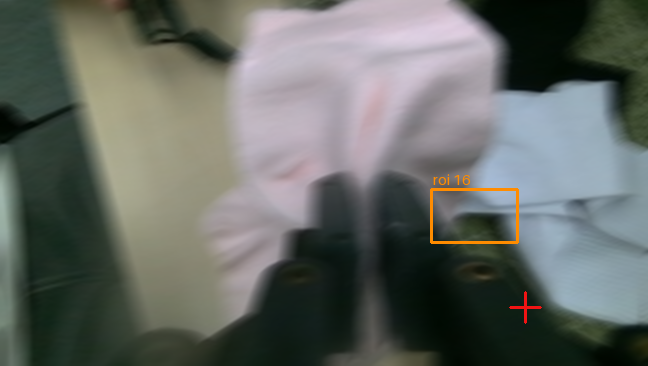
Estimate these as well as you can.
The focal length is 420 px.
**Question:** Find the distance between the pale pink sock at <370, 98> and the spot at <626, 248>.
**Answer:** 254 mm.

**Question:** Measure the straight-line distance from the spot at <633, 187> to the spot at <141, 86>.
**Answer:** 388 mm.

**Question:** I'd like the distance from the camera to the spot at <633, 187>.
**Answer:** 278 mm.

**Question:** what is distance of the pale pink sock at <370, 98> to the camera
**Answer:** 113 mm.

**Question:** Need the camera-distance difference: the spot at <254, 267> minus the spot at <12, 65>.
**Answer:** -918 mm.

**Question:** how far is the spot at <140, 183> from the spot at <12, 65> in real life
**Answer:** 1225 mm.

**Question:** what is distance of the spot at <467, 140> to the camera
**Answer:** 132 mm.

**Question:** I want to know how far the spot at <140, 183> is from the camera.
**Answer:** 341 mm.

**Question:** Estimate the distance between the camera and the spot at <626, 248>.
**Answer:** 272 mm.

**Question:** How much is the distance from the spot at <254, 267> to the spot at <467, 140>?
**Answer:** 213 mm.

